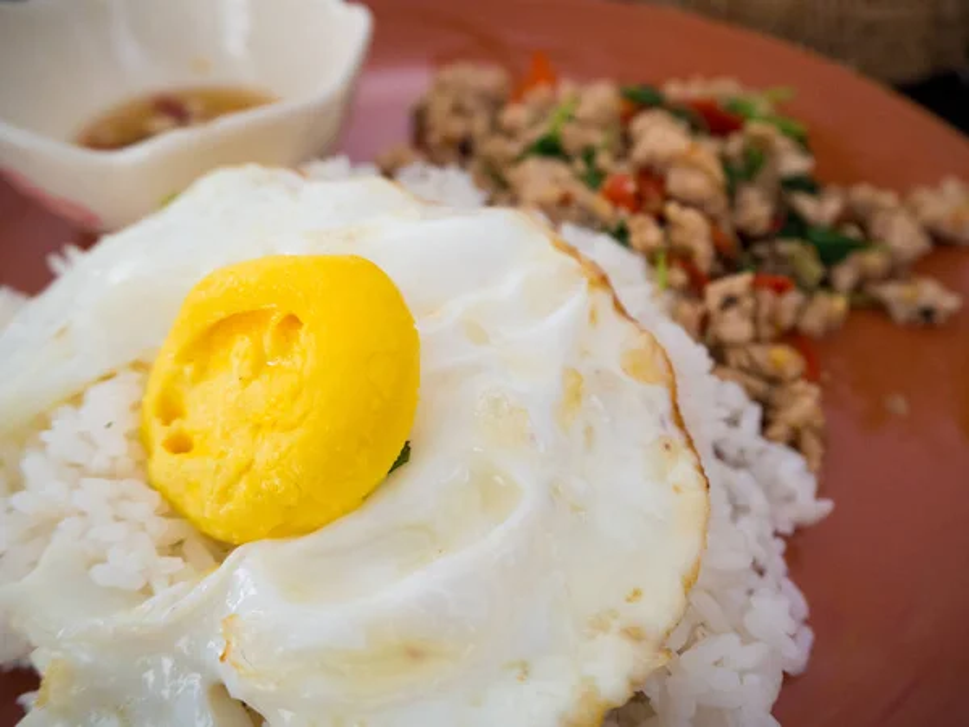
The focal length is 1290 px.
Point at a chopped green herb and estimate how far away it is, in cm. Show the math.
Location: (832, 244)
Opposite edges: (805, 236), (866, 246)
Apparent size = √((866 − 805)² + (246 − 236)²) = 62 px
Physical size ≈ 1.3 cm
Depth = focal length × physical size ÷ apparent size = 1290 × 1.3 ÷ 62 = 27.0 cm
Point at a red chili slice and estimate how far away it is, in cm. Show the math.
Location: (716, 117)
Opposite edges: (688, 100), (738, 130)
Apparent size = √((738 − 688)² + (130 − 100)²) = 58 px
Physical size ≈ 1.2 cm
Depth = focal length × physical size ÷ apparent size = 1290 × 1.2 ÷ 58 = 26.7 cm
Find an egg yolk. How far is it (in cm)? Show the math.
Location: (281, 395)
Opposite edges: (188, 517), (378, 268)
Apparent size = √((378 − 188)² + (517 − 268)²) = 313 px
Physical size ≈ 4.4 cm
Depth = focal length × physical size ÷ apparent size = 1290 × 4.4 ÷ 313 = 18.1 cm
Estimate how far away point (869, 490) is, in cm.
23.2
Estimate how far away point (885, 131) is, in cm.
28.9
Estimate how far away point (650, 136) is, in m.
0.255
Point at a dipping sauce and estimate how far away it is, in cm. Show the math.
Location: (167, 113)
Opposite edges: (78, 136), (272, 96)
Apparent size = √((272 − 78)² + (136 − 96)²) = 198 px
Physical size ≈ 4.2 cm
Depth = focal length × physical size ÷ apparent size = 1290 × 4.2 ÷ 198 = 27.4 cm
